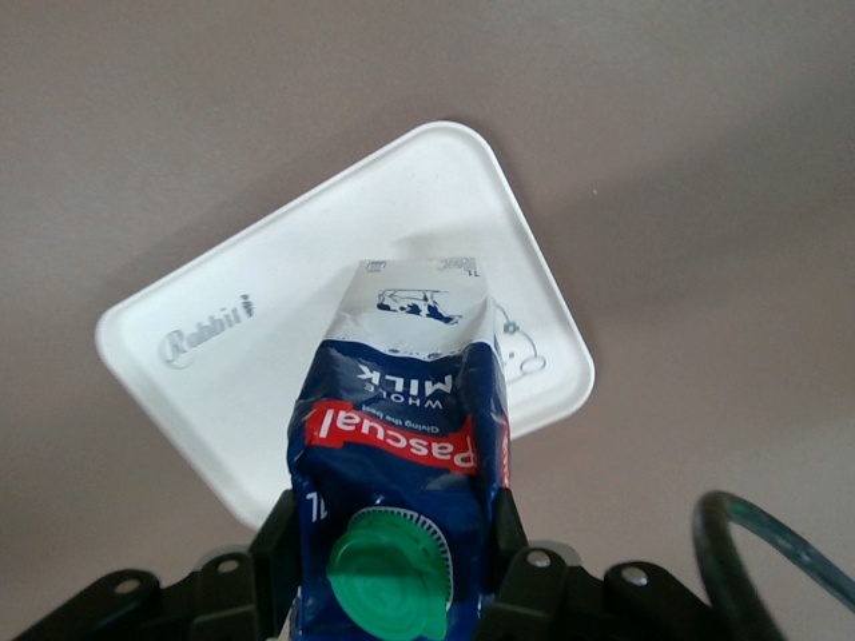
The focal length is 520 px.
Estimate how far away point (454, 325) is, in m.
0.23
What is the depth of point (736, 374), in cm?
36.3
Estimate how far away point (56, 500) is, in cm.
43.3
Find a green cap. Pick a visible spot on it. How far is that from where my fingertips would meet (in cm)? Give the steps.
Where the fingertips would meet: at (396, 510), depth ≈ 16.4 cm
Green cap: at (392, 573), depth ≈ 13.1 cm
Forward = object depth - fingertip depth = 13.1 - 16.4 = -3.3 cm
Right of the fingertips ≈ 0.1 cm
Down from the fingertips ≈ 0.4 cm
Straight-line distance = sqrt(forward^2 + right^2 + down^2) = sqrt((-3.3)^2 + 0.1^2 + 0.4^2) = 3.3 cm
